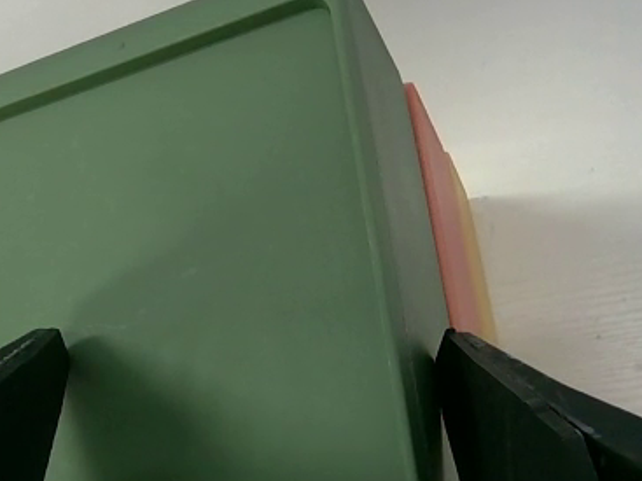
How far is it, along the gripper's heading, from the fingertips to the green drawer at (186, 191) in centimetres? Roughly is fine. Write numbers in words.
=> Two centimetres
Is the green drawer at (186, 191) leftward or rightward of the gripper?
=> Left
